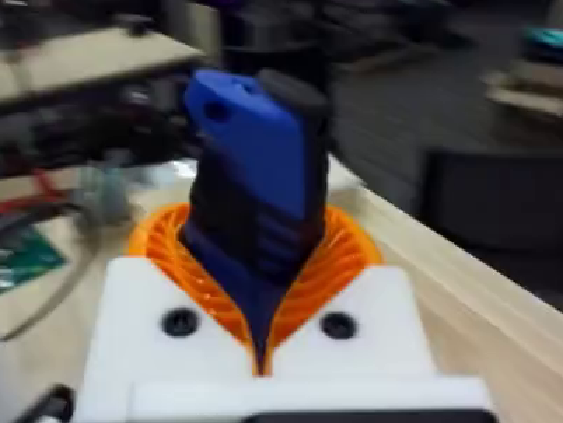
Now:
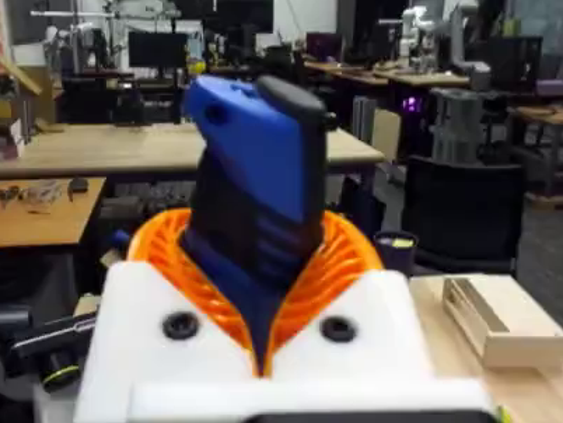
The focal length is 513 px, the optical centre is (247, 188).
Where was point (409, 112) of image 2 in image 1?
[219, 2]
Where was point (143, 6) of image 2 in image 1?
out of view
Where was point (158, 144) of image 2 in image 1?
out of view
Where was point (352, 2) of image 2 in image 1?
out of view
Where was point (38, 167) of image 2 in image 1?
out of view
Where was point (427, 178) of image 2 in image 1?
[245, 67]
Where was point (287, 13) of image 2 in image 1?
out of view
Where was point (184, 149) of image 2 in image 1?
out of view
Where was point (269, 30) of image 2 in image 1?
out of view
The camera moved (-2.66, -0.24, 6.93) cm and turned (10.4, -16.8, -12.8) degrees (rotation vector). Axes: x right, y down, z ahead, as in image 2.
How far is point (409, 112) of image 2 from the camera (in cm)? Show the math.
Match in image 1: (219, 2)
Lens distortion: small
With the camera's turn undone = (219, 2) rotated by (-10.4, 16.8, 12.8) degrees = (401, 112)
Shift in x = 401 - 409 = -8 px, too small to triangulate
Depth ≈ 474.4 cm
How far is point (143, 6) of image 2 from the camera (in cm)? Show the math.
Match in image 1: out of view, so can't triangulate
Depth ≈ 575.8 cm
